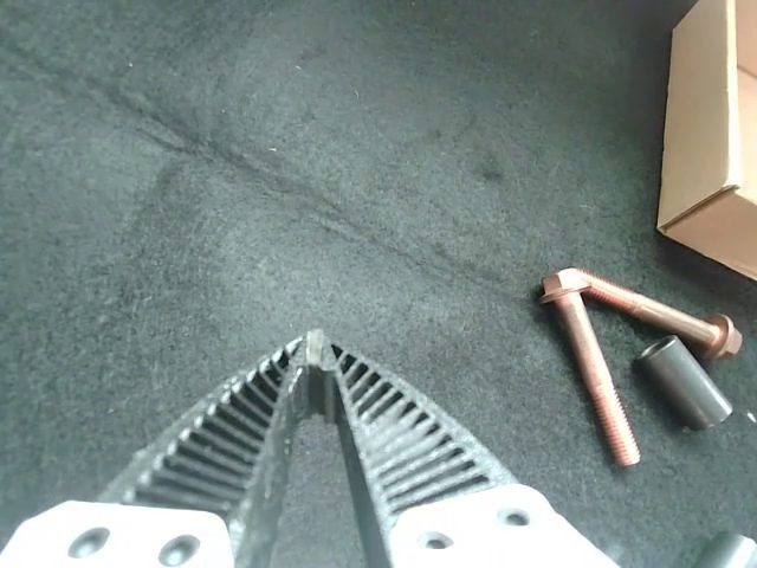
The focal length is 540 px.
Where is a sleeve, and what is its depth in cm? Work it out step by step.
Pixel: (685, 381)
Opposite edges: (666, 399), (703, 370)
Apparent size = √((703 − 666)² + (399 − 370)²) = 47 px
Actual size ≈ 1.7 cm
Depth = focal length × actual size ÷ apparent size = 540 × 1.7 ÷ 47 = 19.5 cm
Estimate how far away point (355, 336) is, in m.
0.18
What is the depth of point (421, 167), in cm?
21.8
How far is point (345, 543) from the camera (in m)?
0.15
